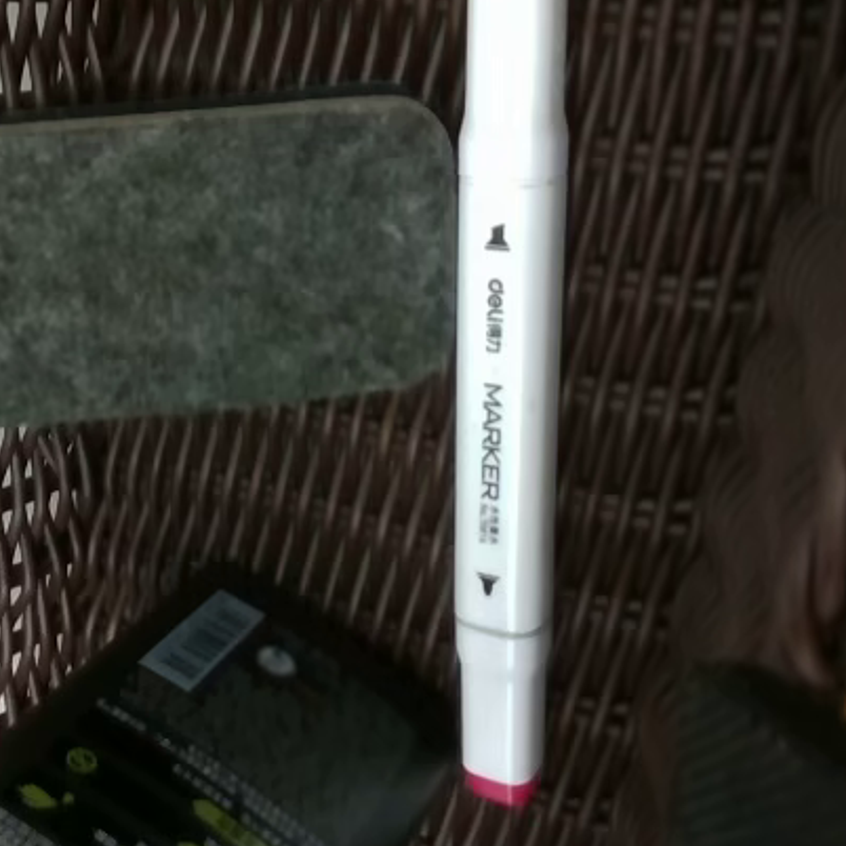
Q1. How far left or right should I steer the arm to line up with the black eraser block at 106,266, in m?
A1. 0.026 m left

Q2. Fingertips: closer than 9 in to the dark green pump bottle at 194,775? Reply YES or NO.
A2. YES

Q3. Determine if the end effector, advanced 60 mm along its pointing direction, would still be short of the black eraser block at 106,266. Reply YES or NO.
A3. YES

